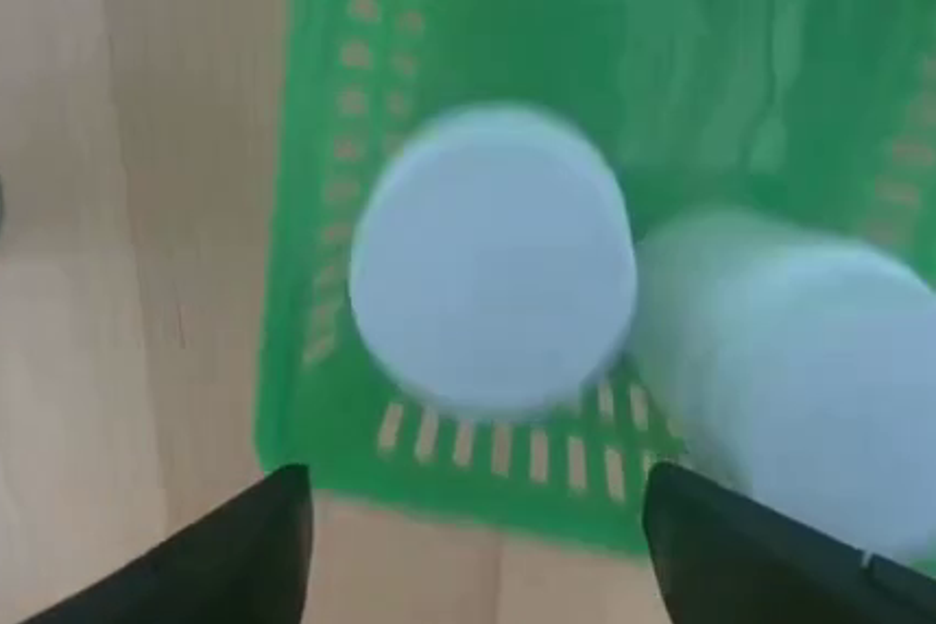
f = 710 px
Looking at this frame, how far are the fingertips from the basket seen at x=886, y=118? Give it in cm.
11.4 cm.
